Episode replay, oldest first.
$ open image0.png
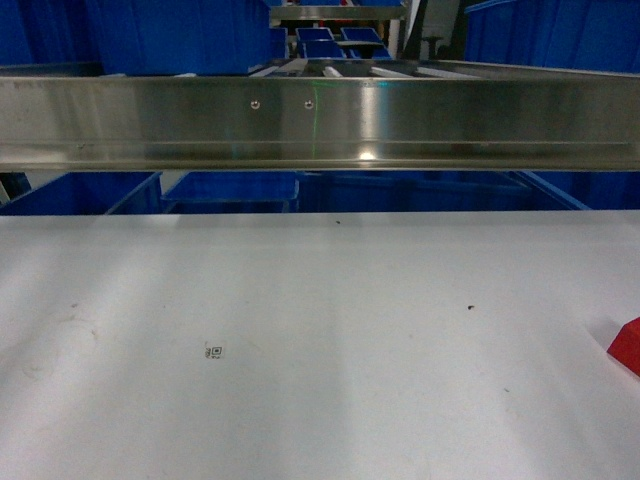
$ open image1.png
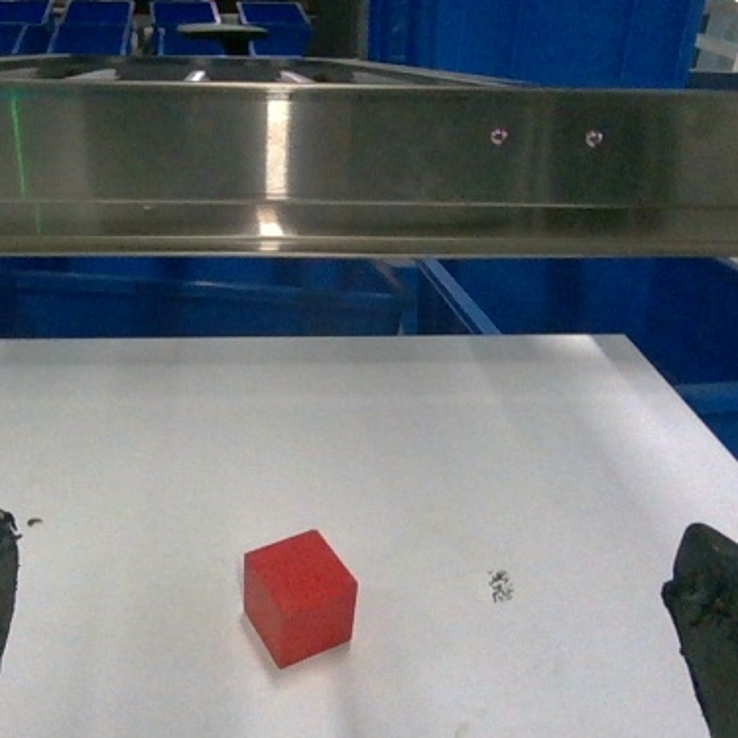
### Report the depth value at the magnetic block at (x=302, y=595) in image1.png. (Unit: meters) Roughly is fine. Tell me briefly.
It's roughly 0.31 meters from the lens.

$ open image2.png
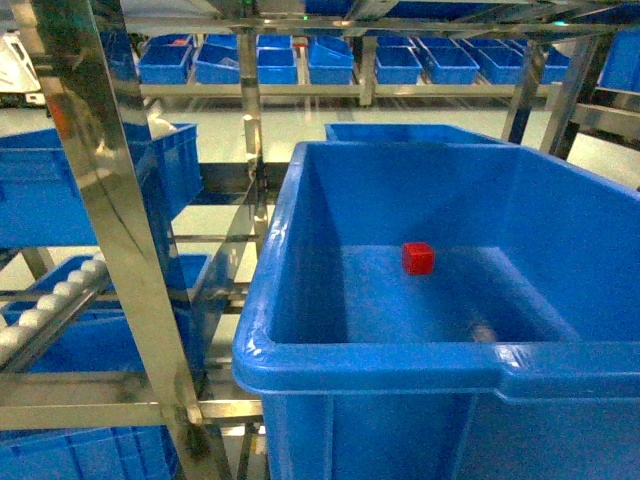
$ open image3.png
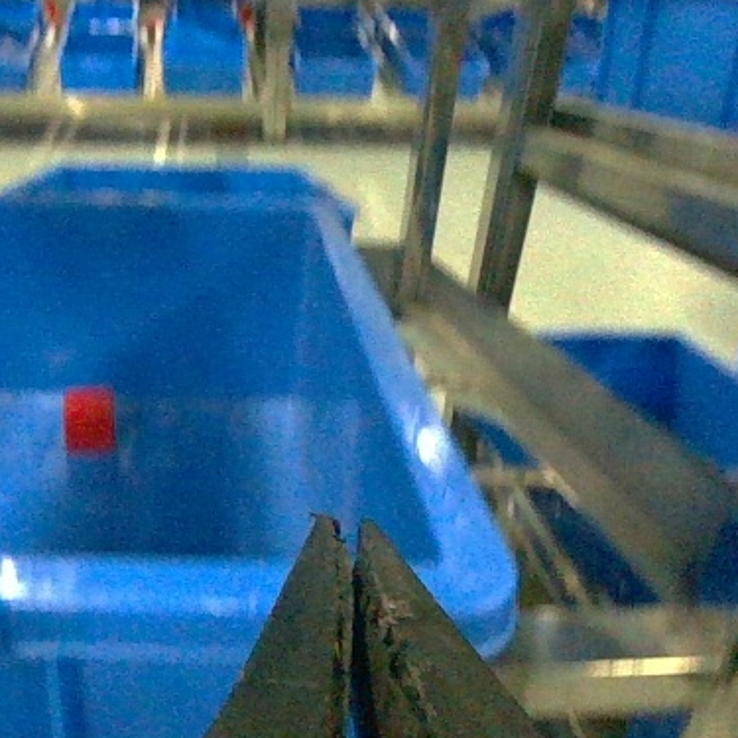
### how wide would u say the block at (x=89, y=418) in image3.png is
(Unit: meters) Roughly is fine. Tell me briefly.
About 0.04 meters.

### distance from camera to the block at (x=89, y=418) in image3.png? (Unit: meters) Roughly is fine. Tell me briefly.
Around 0.56 meters.

